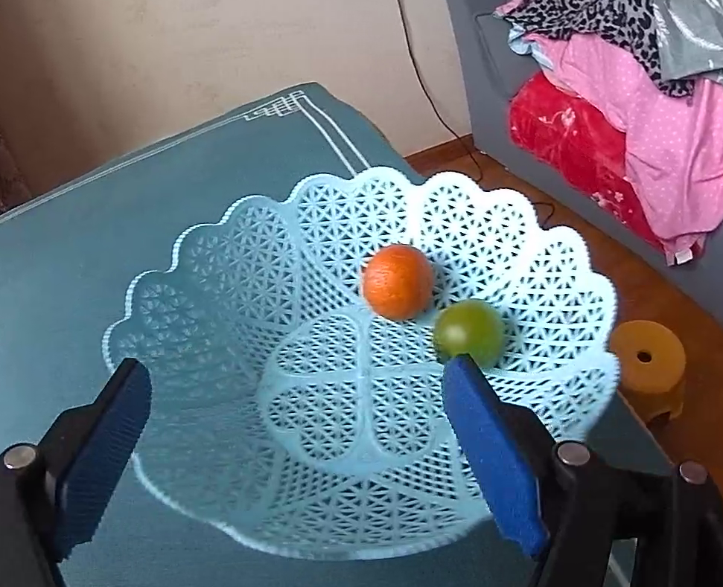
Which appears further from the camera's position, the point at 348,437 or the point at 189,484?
the point at 348,437

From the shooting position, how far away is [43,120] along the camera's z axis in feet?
3.95

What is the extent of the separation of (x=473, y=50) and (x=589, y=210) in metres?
0.72

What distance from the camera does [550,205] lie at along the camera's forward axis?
1448 mm

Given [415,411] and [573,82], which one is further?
[573,82]

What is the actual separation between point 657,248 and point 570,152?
0.40 m

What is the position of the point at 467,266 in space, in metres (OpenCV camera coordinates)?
(0.058, -0.014, 0.244)

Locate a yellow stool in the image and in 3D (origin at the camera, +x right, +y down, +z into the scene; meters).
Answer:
(648, 364), at (0.582, 0.157, 0.787)

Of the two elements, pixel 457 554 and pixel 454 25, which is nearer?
pixel 457 554

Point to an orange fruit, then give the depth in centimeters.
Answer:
(397, 283), 22.6 centimeters

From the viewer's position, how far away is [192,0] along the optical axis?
1.18 m

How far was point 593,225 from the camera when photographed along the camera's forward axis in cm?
130.3

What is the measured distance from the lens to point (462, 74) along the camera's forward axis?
1645 mm

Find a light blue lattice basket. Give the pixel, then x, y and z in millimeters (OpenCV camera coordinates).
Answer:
(225, 270), at (-74, -12, 243)

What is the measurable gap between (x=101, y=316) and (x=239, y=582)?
0.23 meters

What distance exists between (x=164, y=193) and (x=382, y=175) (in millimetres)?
284

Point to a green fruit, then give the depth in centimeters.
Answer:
(469,332), 19.4 centimeters

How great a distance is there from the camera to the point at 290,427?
0.20 metres

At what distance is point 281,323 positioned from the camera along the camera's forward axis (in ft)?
0.82

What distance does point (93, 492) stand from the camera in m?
0.07

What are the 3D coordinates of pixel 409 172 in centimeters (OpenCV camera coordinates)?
(4.0, -9.6, 36.0)
